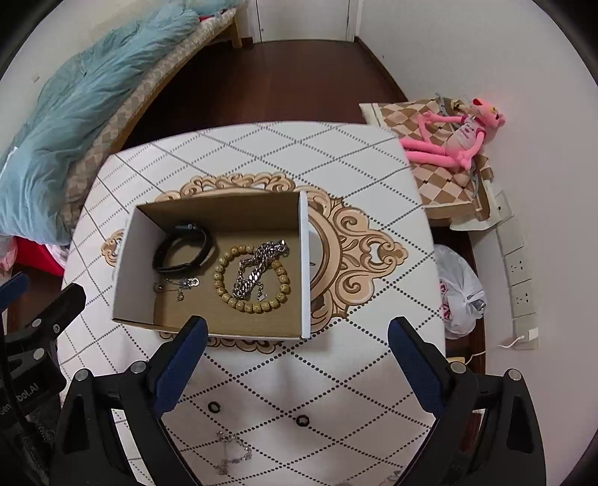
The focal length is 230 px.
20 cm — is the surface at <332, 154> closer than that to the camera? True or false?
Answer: false
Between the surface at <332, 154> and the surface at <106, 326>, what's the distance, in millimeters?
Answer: 390
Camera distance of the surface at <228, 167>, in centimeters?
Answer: 29.4
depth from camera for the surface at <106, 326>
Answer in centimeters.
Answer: 21.8
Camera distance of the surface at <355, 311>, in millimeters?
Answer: 225
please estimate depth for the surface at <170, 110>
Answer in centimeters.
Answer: 105.2
